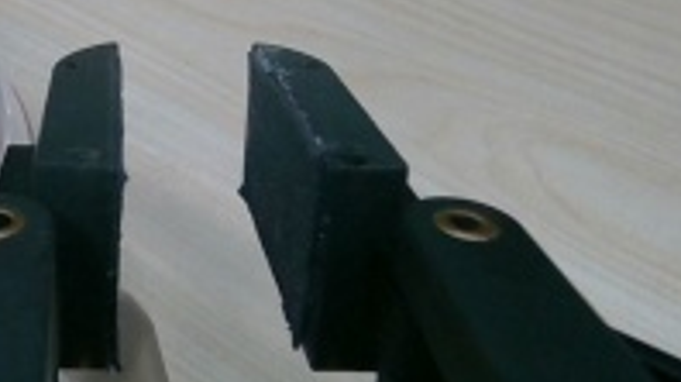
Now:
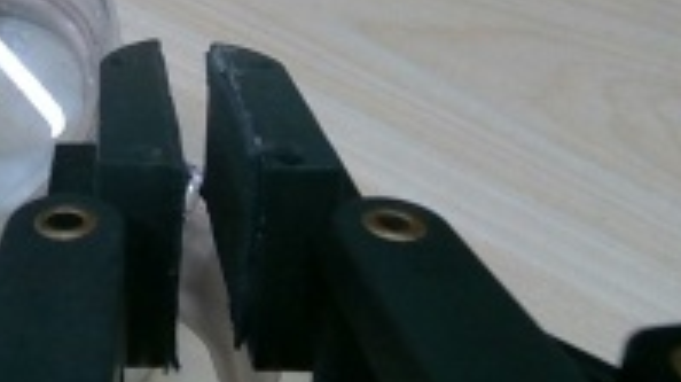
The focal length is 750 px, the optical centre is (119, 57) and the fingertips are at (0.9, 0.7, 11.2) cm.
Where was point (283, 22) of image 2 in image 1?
[196, 64]
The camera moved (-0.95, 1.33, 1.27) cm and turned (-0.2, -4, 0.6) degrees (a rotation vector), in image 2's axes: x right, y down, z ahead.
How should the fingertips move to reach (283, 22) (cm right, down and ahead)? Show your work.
Match in image 1: (196, 64)
Lens distortion: small
With the camera's turn undone = (196, 64) rotated by (0.2, 4, -0.6) degrees = (249, 60)
Parallax in y = 60 - 22 = 38 px
Pixels from centre = 60 - 57 = 3 px
Depth = (focal length × move down - pixels from centre × move ahead) / parallax = (750 × 1.33 - 3 × 1.27) / 38 = (997.5 - 3.81) / 38 = 993.69 / 38 = 26.1 cm
Right of the camera = (x - centre x) × depth / focal length = (283 - 119) × 26.1 / 750 = 5.7 cm
Down from the camera = (y - centre y) × depth / focal length = (22 - 57) × 26.1 / 750 = -1.2 cm
From the fingertips = (right, down, depth) - fingertips = (5.7, -1.2, 26.1) - (0.9, 0.7, 11.2) = (4.8, -1.9, 14.9) cm
Between the fingers? no
